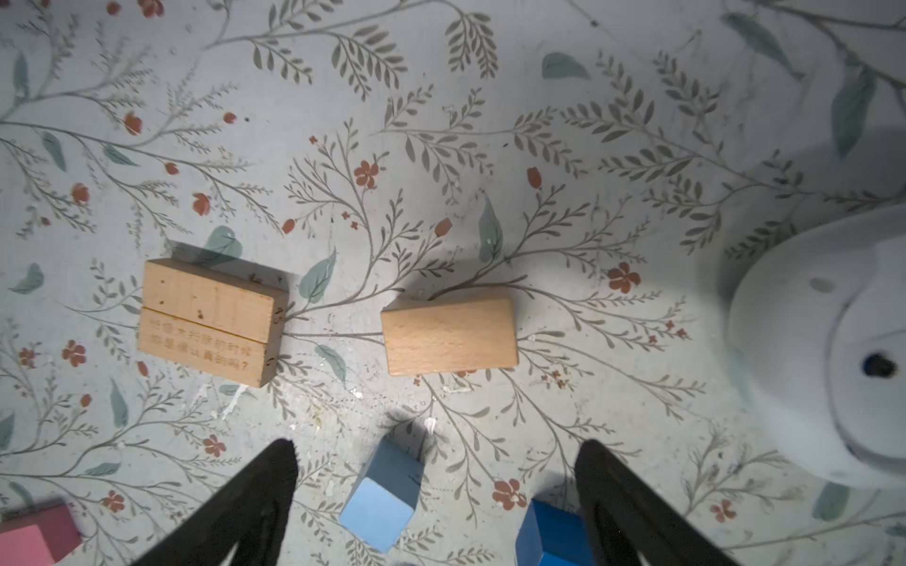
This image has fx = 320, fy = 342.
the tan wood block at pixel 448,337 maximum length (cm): 5.8
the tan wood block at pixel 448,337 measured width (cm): 2.9
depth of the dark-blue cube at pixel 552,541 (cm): 15.5
